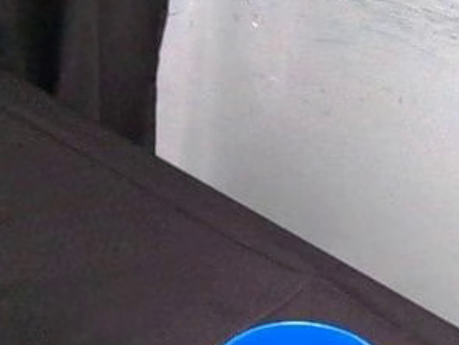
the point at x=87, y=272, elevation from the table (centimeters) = 0
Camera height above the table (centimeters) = 30
